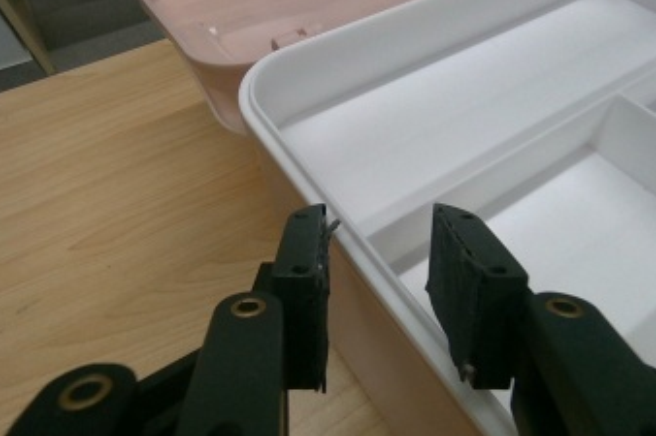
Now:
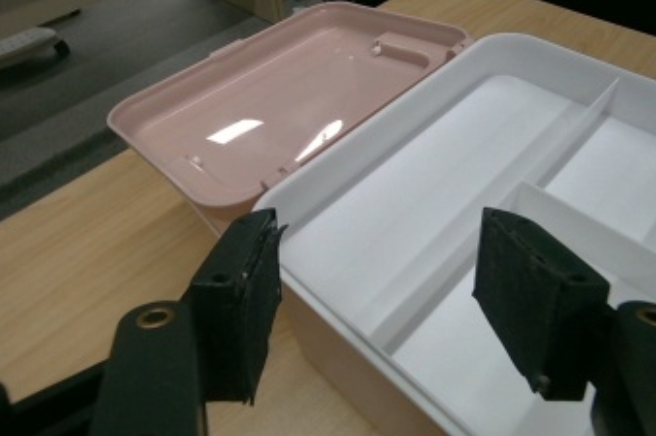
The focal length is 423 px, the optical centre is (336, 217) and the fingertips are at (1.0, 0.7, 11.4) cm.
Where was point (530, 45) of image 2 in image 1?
out of view
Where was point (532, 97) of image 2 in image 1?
[644, 23]
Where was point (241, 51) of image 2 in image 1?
out of view
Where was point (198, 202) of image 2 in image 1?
[193, 59]
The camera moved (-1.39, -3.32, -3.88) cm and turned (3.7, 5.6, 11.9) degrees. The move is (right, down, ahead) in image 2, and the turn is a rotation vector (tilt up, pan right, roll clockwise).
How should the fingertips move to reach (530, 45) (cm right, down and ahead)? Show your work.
In image 1: out of view, so can't triangulate
Depth ≈ 25.7 cm
Right of the camera ≈ 11.9 cm
Down from the camera ≈ -10.6 cm
From the fingertips = (right, down, depth) − fingertips = (11.9, -10.6, 25.7) − (1.0, 0.7, 11.4) = (10.9, -11.3, 14.3) cm
Between the fingers? no
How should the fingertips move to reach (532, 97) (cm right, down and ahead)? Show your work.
In image 1: (644, 23)
Lens distortion: small
Without the rotation = (644, 23) rotated by (-3.7, -5.6, -11.9) degrees = (538, 15)
Parallax in y = 15 − 97 = -82 px
Pixels from centre = 15 − 217 = -202 px
Depth = (focal length × move down − pixels from centre × move ahead) ÷ parallax = (423 × (-3.32) − (-202) × (-3.88)) ÷ (-82) = (-1404.36 − 783.76) ÷ (-82) = -2188.12 ÷ (-82) = 26.7 cm
Right of the camera ≈ 12.5 cm
Down from the camera ≈ -7.6 cm
From the fingertips = (right, down, depth) − fingertips = (12.5, -7.6, 26.7) − (1.0, 0.7, 11.4) = (11.5, -8.3, 15.3) cm
Between the fingers? no
